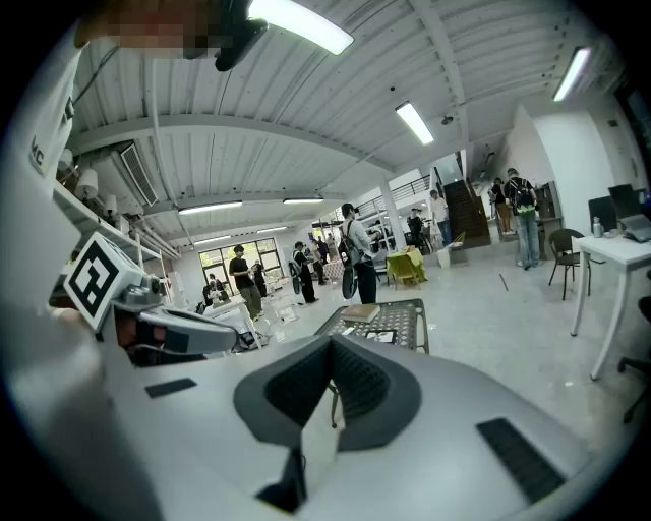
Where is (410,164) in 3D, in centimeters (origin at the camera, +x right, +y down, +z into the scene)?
(206.0, -246.7, 338.3)

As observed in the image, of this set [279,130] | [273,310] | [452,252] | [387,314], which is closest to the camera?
[387,314]

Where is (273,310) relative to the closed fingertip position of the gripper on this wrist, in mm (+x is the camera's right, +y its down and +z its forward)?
(-1503, 1296, 3646)

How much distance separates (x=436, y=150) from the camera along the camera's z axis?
2.827 metres

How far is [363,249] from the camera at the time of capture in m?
1.980

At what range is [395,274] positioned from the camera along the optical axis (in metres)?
2.877

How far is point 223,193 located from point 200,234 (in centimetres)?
205.2

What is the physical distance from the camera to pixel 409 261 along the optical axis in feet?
8.272

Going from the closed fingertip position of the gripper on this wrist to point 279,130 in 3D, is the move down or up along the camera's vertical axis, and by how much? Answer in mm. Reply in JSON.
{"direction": "up", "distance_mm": 1690}

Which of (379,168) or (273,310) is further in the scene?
(273,310)

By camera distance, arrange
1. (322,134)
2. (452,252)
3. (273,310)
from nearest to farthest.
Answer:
(322,134), (452,252), (273,310)

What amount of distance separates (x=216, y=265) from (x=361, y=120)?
577.7cm

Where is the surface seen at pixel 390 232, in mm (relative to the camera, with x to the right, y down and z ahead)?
(1723, -777, 4315)

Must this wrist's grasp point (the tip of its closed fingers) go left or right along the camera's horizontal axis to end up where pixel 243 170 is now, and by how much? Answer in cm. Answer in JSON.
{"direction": "left", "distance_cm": 154.3}

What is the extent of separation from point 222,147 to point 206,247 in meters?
4.199

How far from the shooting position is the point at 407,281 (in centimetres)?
302.7

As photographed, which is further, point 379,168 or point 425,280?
point 379,168

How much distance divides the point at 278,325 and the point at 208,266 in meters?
3.774

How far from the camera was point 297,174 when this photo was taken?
300.8 centimetres

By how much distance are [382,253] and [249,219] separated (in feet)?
13.419

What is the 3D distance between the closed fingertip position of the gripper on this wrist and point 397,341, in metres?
0.676

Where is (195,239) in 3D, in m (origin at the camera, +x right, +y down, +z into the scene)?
(-4.457, -0.639, 4.093)

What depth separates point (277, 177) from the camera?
290.1cm

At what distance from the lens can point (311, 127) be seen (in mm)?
1803

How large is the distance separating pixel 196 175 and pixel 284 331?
3032 millimetres

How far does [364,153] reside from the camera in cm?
280.0
